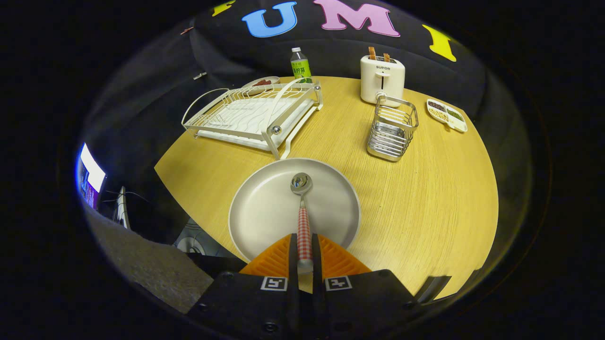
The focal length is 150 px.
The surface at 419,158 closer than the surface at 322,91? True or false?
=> True.
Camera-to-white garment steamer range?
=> Not visible.
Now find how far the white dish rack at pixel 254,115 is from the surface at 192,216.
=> 14.0 inches.
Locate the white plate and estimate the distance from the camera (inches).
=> 254,212, 9.2 inches
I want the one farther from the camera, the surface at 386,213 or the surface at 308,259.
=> The surface at 386,213.
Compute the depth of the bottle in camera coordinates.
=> 15.0 inches.
